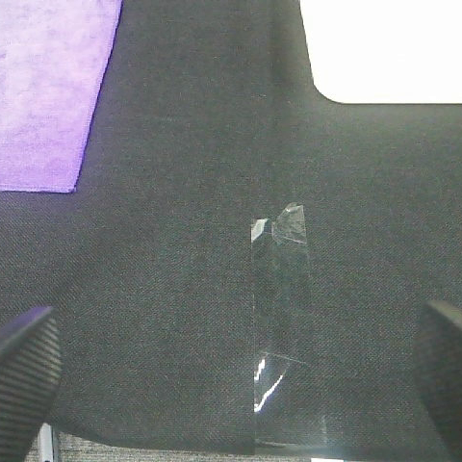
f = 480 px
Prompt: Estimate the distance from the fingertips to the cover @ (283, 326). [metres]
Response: 0.230

